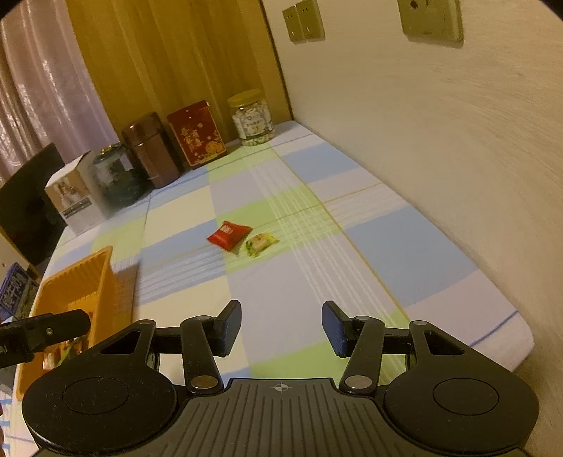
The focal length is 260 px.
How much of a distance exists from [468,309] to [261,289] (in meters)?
0.256

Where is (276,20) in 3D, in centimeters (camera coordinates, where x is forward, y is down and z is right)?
(49.2, -57.0, -0.9)

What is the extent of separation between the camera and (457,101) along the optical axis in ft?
0.649

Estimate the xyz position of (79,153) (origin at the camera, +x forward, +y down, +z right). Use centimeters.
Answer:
(122.6, -56.4, -125.6)

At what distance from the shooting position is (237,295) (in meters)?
0.338

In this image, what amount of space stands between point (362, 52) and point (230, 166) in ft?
1.365

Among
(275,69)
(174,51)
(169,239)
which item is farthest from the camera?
(275,69)

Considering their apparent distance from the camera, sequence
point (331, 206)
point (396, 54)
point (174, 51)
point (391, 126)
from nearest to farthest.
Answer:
point (396, 54) < point (391, 126) < point (331, 206) < point (174, 51)

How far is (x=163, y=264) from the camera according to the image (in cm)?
42.2

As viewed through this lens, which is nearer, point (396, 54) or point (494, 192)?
point (494, 192)

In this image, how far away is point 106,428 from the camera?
0.035 m

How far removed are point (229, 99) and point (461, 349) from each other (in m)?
0.726

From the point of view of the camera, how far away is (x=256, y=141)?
66.2 centimetres

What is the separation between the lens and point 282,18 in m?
0.456

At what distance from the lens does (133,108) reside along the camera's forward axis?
580mm

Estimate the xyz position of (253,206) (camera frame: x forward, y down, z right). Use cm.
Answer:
(47.1, -6.8, -4.8)

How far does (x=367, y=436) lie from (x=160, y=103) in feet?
2.583

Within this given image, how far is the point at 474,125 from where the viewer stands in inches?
7.62

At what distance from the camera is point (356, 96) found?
0.386 metres

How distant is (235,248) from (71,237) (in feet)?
2.013

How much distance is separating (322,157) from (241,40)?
16.66 inches

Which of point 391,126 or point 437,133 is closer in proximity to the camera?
point 437,133

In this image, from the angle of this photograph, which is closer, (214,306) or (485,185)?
(485,185)
